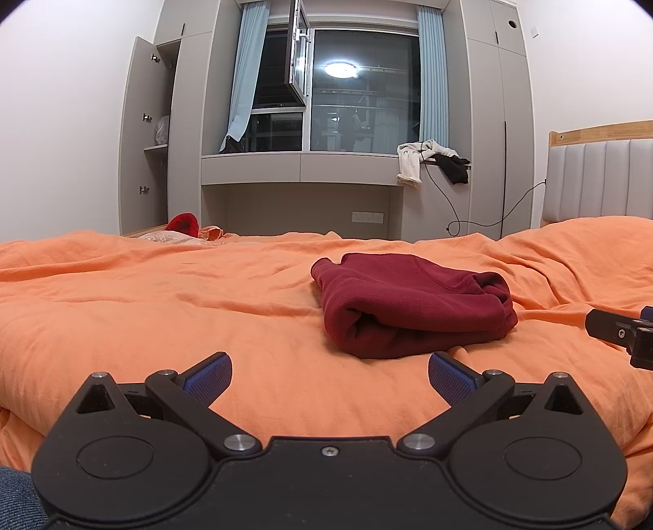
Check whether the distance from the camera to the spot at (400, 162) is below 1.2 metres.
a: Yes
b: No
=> b
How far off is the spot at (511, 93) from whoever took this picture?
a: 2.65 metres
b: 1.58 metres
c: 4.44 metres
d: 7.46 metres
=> b
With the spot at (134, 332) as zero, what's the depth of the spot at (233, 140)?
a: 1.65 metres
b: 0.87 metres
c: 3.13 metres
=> a
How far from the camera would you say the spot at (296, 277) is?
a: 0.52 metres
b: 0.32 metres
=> a
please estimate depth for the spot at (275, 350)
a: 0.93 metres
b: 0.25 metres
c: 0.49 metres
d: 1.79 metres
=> b
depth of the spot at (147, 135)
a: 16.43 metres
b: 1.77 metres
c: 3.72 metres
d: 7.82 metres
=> b
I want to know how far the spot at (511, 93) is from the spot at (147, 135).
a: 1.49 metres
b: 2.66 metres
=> b
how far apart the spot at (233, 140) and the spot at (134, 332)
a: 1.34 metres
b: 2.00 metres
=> b
